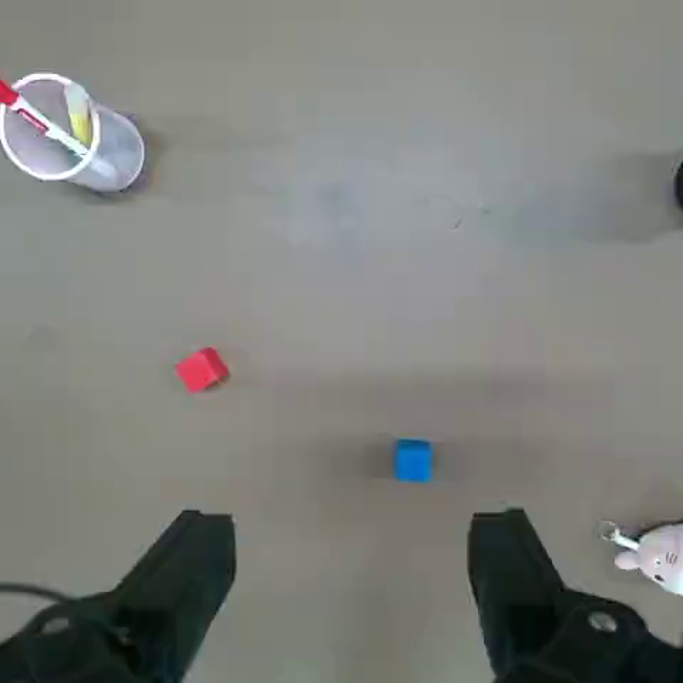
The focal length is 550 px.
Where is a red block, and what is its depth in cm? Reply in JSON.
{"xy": [201, 370], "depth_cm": 57.1}
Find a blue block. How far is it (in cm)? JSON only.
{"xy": [413, 460], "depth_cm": 58.0}
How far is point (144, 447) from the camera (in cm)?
62.0
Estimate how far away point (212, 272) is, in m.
0.593
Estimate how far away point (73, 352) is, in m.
0.607
